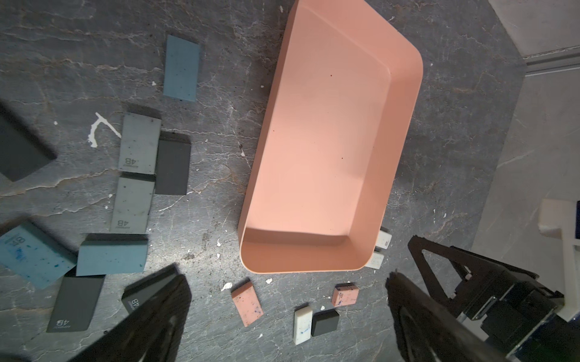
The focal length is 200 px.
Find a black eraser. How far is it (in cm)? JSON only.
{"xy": [75, 306], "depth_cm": 16.1}
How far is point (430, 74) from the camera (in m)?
0.33
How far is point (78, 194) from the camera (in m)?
0.16
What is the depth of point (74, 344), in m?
0.17
